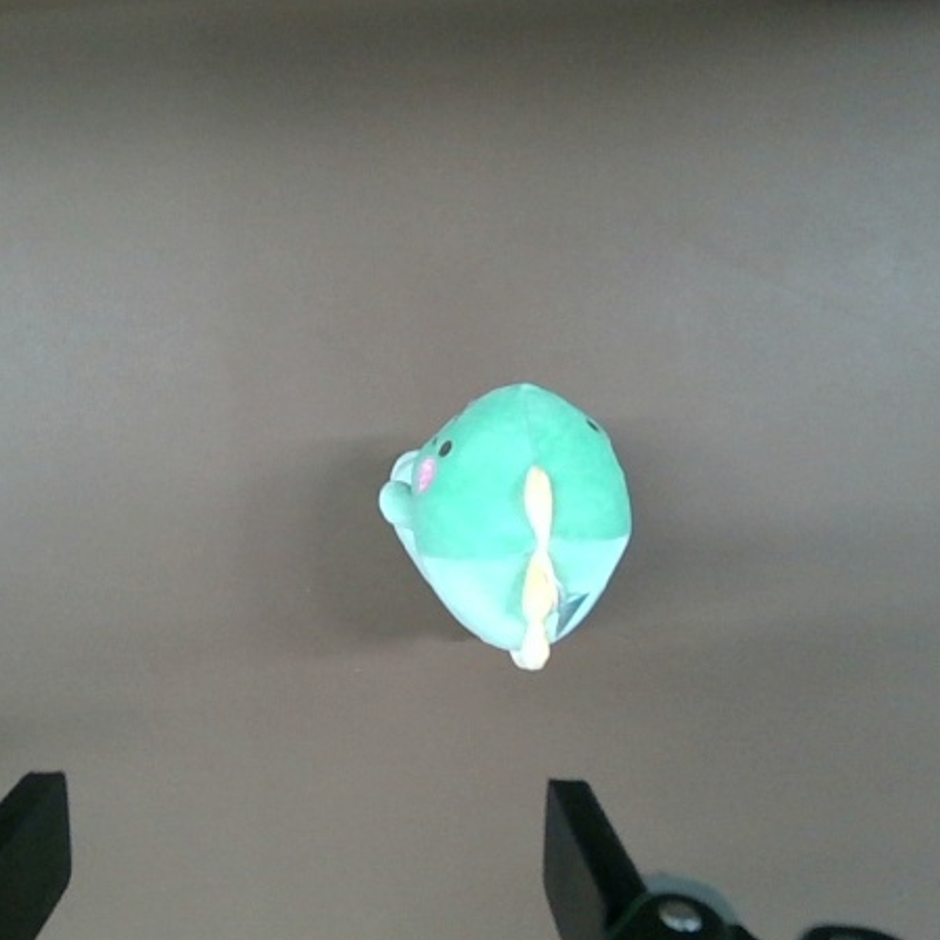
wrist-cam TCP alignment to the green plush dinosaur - right by 7.5 cm; up by 3.1 cm
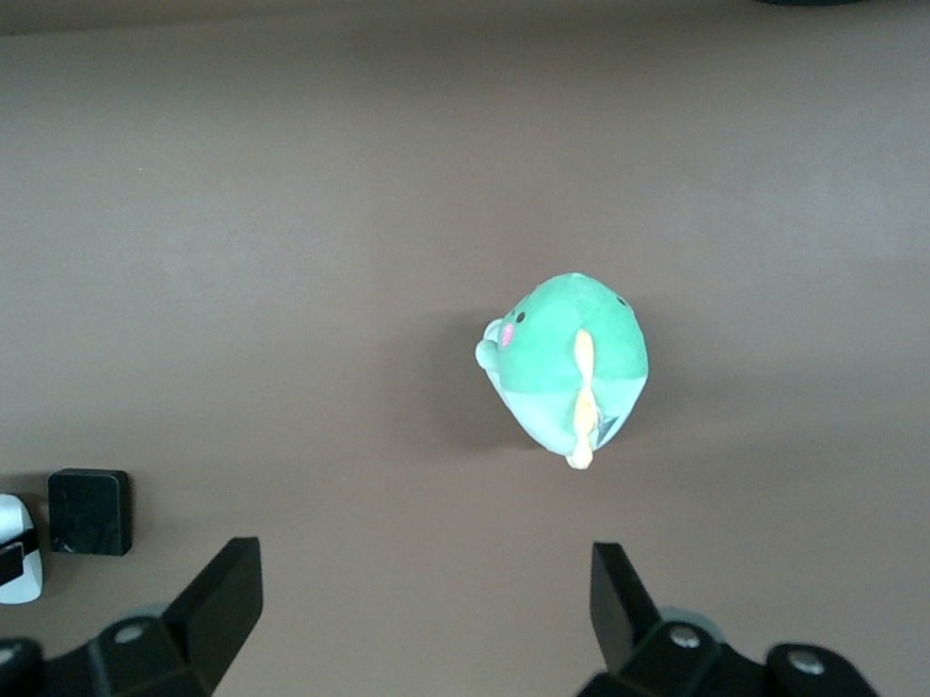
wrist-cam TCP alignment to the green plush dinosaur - right by 7.4 cm; up by 3.1 cm
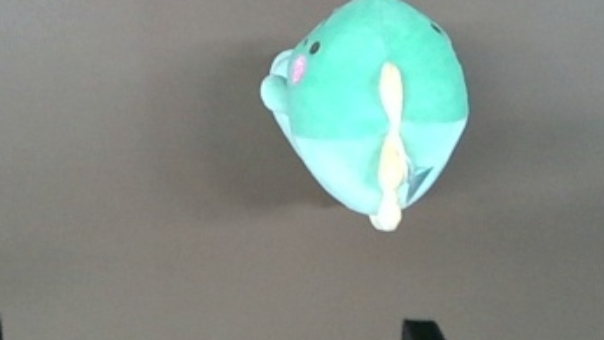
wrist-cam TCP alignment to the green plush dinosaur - right by 7.4 cm; up by 3.1 cm
